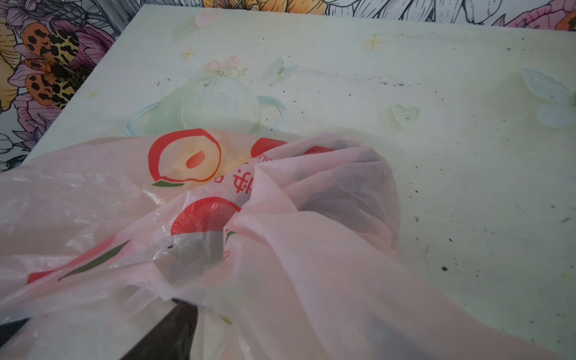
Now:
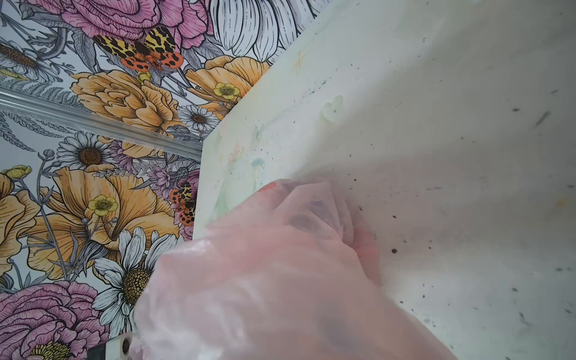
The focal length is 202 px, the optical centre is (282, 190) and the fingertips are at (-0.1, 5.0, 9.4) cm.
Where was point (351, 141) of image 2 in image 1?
[420, 156]
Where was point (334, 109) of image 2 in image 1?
[407, 116]
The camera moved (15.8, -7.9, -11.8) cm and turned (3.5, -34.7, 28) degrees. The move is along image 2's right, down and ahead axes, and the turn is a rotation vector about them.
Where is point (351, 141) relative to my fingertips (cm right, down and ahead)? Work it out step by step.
Match in image 1: (420, 156)
Lens distortion: small
Corrected for the turn = (420, 156) rotated by (-3.5, 34.7, -28) degrees = (681, -34)
Parallax in x = 681 − 351 = 330 px
Pixels from centre = 681 − 282 = 399 px
Depth = (focal length × move right − pixels from centre × move ahead) / parallax = (202 × 15.8 − 399 × (-11.8)) / 330 = (3191.6 − (-4708.2)) / 330 = 7899.8 / 330 = 23.9 cm
Right of the camera ≈ 8.2 cm
Down from the camera ≈ -5.4 cm
From the fingertips = (right, down, depth) − fingertips = (8.2, -5.4, 23.9) − (-0.1, 5.0, 9.4) = (8.3, -10.4, 14.5) cm
Between the fingers? no
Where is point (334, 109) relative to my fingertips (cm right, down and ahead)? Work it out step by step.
Match in image 1: (407, 116)
Lens distortion: small
Corrected for the turn = (407, 116) rotated by (-3.5, 34.7, -28) degrees = (584, -57)
Parallax in x = 584 − 334 = 250 px
Pixels from centre = 584 − 282 = 302 px
Depth = (focal length × move right − pixels from centre × move ahead) / parallax = (202 × 15.8 − 302 × (-11.8)) / 250 = (3191.6 − (-3563.6)) / 250 = 6755.2 / 250 = 27.0 cm
Right of the camera ≈ 7.0 cm
Down from the camera ≈ -10.1 cm
From the fingertips = (right, down, depth) − fingertips = (7.0, -10.1, 27.0) − (-0.1, 5.0, 9.4) = (7.1, -15.1, 17.6) cm
Between the fingers? no
